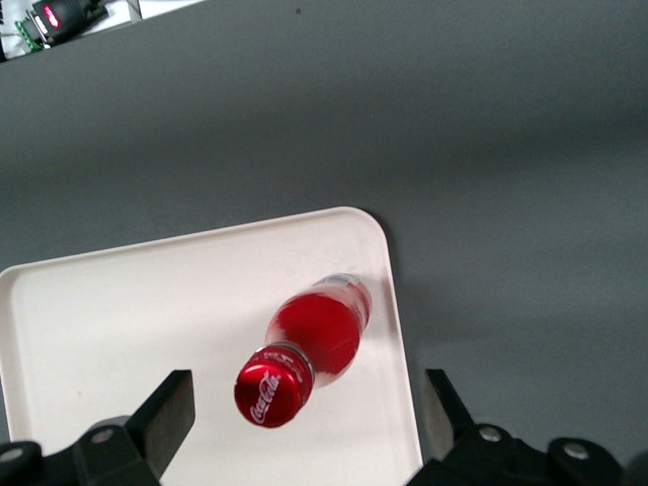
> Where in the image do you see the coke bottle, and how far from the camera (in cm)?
(309,356), 18.6 cm
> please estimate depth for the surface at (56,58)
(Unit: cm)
36.3 cm, roughly.
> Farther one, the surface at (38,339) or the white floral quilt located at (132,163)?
This image doesn't seem to have a white floral quilt in it.
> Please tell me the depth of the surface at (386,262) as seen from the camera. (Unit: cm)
About 32.2 cm from the camera.
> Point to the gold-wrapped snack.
I can't answer that: there isn't a gold-wrapped snack in the photo.
